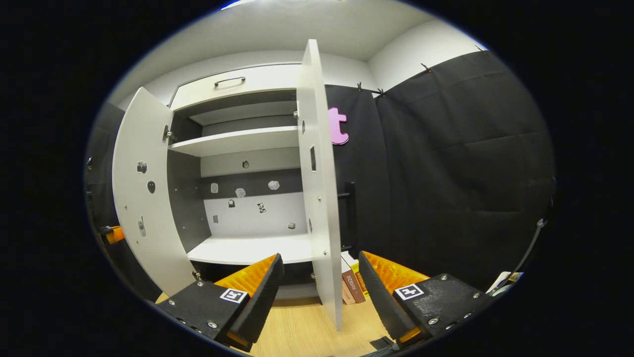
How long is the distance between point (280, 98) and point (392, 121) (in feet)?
1.19

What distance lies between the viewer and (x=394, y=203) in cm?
43.7

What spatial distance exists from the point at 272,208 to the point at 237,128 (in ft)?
0.66

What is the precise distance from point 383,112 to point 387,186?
27.7cm

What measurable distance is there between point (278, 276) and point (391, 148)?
1.509ft

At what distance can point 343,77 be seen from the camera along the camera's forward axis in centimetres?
63.0

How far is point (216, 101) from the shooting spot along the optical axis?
6.69 inches

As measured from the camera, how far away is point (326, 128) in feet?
0.29

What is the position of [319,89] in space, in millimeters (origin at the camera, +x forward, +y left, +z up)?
(88, -1, 68)

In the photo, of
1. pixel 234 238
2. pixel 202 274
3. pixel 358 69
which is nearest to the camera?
pixel 202 274

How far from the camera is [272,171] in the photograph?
0.31m

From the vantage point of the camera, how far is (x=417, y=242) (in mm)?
352

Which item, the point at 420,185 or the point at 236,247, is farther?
the point at 420,185

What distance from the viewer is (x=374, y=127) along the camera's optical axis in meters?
0.44

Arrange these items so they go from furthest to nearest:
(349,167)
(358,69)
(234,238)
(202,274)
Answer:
(358,69), (349,167), (234,238), (202,274)

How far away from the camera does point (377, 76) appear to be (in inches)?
25.73

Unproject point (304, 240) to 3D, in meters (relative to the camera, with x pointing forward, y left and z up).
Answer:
(0.276, 0.025, -0.122)

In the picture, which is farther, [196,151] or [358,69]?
[358,69]

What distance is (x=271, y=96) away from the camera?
20.2cm

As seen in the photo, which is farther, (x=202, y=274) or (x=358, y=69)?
(x=358, y=69)

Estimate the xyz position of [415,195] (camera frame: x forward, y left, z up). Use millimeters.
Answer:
(371, -265, -40)

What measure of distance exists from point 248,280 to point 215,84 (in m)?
0.27

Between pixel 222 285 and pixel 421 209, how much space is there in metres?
0.44
